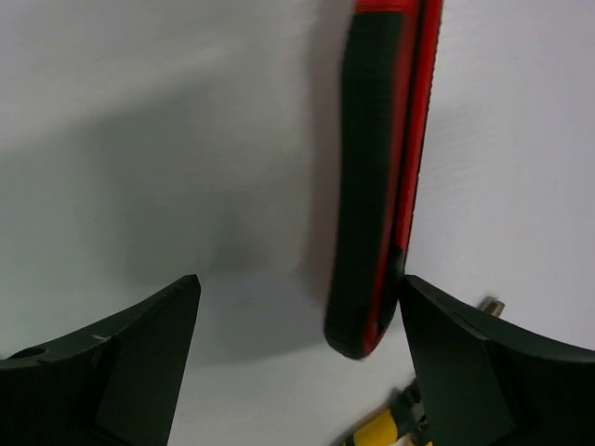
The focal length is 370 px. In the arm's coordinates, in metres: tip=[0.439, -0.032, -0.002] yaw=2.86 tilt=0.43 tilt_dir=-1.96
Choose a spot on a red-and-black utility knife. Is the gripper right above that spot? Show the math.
Red-and-black utility knife: pixel (389, 58)
Where the gripper would land: (295, 268)
Gap right in the image ≈ 0.026 m
Gap up in the image ≈ 0.083 m
Image right, in the arm's axes = (cos(yaw), sin(yaw)) = (cos(2.86), sin(2.86)) = (-0.961, 0.278)
Image up, in the arm's axes = (-sin(yaw), cos(yaw)) = (-0.278, -0.961)
Move = gap right * image right + gap up * image up = 0.026 * (-0.961, 0.278) + 0.083 * (-0.278, -0.961) = (-0.048, -0.073) m
New position = tip + move = (0.439, -0.032) + (-0.048, -0.073) = (0.391, -0.105) m
Distance to move = sqrt((-0.048)^2 + (-0.073)^2) = 0.087 m
Lined up (within 0.02 m)? 0.087 >= 0.02, so no
